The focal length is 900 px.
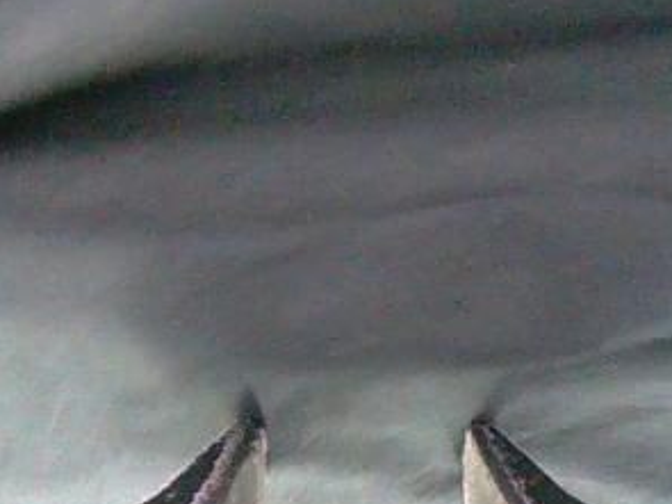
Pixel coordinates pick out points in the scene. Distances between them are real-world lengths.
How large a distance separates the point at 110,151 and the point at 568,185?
0.061m

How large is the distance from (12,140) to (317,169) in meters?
0.041

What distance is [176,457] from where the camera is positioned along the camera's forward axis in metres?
0.144

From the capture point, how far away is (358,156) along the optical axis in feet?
0.390

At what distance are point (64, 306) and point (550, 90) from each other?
0.234 ft

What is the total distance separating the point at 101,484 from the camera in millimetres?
148

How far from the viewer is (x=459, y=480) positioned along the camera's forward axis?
146 millimetres

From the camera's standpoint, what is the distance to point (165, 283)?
0.123 m

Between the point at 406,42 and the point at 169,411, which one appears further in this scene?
the point at 169,411

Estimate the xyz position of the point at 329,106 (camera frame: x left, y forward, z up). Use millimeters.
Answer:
(1, 118, 19)

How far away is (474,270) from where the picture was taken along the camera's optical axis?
0.124m

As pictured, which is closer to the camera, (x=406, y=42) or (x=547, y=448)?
(x=406, y=42)

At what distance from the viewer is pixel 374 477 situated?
14.5 centimetres

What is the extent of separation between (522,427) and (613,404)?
0.015m

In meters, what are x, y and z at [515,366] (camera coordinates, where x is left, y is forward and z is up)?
(-0.026, 0.128, -0.017)

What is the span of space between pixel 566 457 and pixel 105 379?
7.3 centimetres

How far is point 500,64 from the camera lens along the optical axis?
11.5 cm

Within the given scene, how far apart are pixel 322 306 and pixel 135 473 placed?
47 millimetres

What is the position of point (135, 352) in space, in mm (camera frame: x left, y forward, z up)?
(29, 128, -15)

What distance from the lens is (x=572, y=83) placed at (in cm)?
11.4
